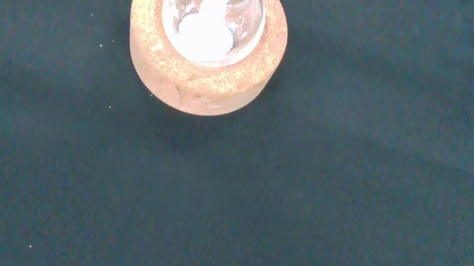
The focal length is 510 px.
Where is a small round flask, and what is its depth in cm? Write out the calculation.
Pixel: (213, 7)
Endpoints: (164, 1), (264, 8)
Span in the image = sqrt((264 - 164)^2 + (8 - 1)^2) = 100 px
Actual span: about 4.8 cm
Distance from the camera = focal length * actual span / span in the image = 510 * 4.8 / 100 = 24.5 cm
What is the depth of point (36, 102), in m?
0.25
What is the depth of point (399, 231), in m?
0.27
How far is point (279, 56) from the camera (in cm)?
25.6
